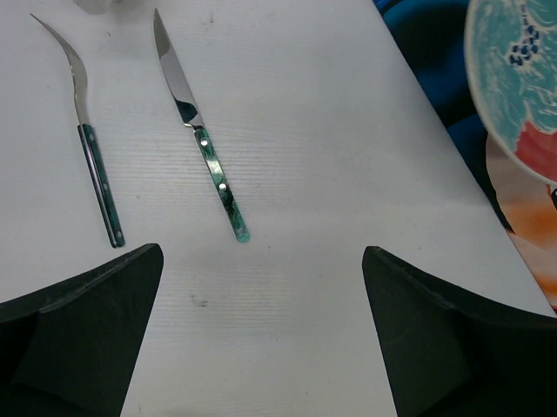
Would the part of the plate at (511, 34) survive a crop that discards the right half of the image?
no
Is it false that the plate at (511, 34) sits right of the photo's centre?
no
